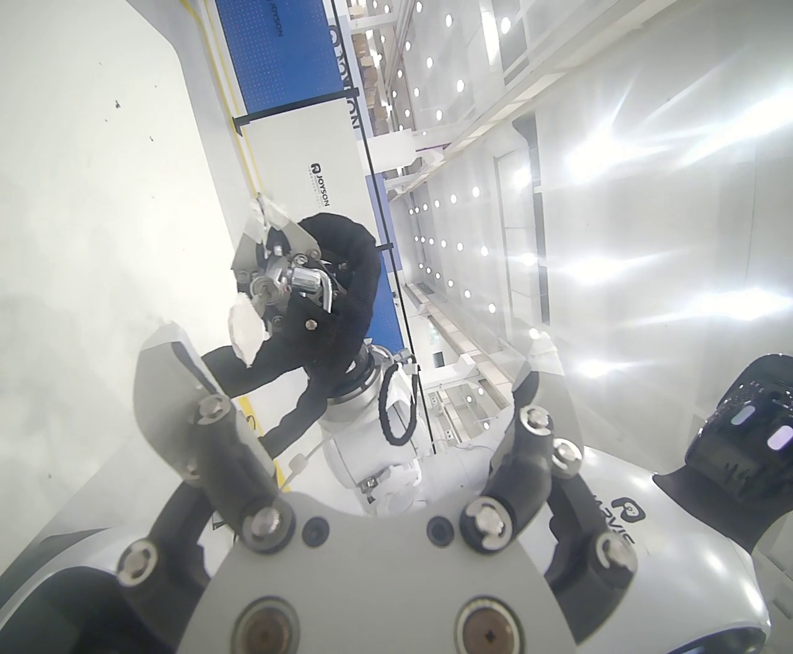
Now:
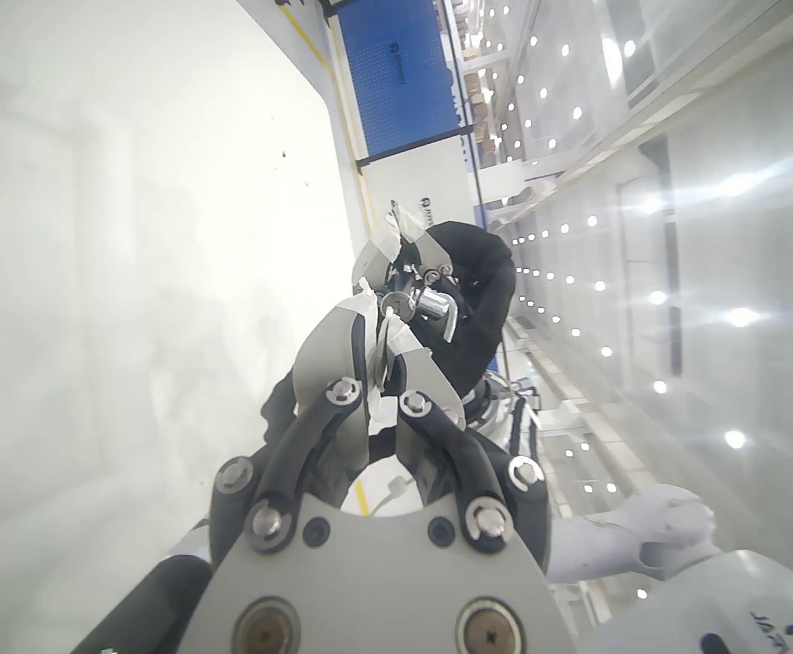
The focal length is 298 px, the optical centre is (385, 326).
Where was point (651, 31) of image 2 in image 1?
[524, 9]
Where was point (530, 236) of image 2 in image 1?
[424, 206]
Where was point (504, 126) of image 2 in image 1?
[394, 93]
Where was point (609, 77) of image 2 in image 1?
[488, 51]
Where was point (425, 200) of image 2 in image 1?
[315, 166]
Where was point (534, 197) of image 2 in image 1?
[425, 168]
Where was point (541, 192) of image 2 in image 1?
[431, 163]
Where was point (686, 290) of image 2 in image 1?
[550, 252]
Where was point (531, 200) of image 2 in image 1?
[422, 170]
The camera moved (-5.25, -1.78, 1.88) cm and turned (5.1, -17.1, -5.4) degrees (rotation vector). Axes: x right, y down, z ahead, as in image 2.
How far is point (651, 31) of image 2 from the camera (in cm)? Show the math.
In image 1: (524, 9)
Lens distortion: too large to triangulate
Depth ≈ 286.7 cm
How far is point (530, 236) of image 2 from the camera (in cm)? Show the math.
In image 1: (424, 206)
Lens distortion: small
With the camera's turn undone = (424, 206) rotated by (-5.1, 17.1, 5.4) degrees = (529, 235)
Disparity in x = 529 - 530 = -1 px, too small to triangulate
Depth ≈ 625.2 cm
